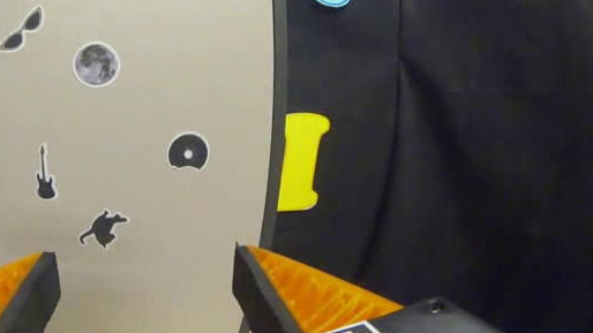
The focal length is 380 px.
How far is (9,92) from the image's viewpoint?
0.795 feet

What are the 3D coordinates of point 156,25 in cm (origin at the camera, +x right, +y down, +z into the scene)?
(-11.9, -14.3, 29.6)

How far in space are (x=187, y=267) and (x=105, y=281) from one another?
8.3 centimetres

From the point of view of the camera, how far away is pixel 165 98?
0.315 metres

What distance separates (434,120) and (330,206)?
37.7cm

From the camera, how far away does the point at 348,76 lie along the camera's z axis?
945mm

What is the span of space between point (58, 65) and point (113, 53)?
0.051m

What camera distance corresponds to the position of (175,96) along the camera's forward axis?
1.047 feet

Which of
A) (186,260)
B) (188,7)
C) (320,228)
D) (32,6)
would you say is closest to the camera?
(32,6)

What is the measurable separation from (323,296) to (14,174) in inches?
11.30

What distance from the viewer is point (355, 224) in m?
1.072

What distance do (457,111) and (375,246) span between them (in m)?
0.484

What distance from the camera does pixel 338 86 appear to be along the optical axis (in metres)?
0.936

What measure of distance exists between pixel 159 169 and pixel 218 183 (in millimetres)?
60

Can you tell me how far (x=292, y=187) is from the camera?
944 mm

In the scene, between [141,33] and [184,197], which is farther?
[184,197]

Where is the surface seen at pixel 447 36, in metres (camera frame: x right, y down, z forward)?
(0.431, -0.349, 0.904)

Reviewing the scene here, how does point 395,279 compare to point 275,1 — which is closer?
point 275,1

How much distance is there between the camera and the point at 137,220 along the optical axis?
1.072ft

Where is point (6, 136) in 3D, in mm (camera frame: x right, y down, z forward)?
(-240, -20, 249)

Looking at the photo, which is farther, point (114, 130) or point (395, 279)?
point (395, 279)

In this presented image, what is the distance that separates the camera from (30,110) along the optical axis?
256 millimetres

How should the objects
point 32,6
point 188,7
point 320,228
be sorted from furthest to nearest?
point 320,228 → point 188,7 → point 32,6
